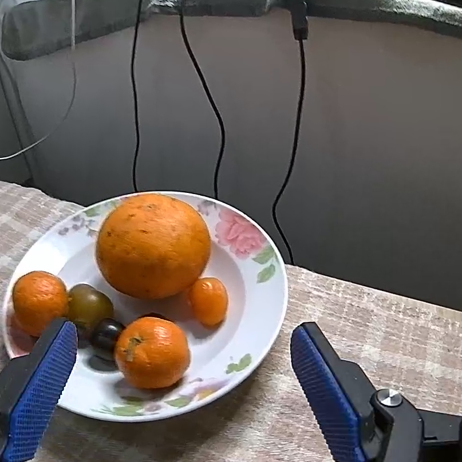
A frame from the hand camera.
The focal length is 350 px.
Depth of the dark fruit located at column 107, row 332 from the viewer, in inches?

7.6 inches

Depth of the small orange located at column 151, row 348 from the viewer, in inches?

6.2 inches

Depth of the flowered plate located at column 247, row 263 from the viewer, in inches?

8.8 inches

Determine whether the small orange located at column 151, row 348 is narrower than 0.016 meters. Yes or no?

no

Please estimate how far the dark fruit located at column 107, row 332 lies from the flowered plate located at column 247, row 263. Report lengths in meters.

0.098 meters

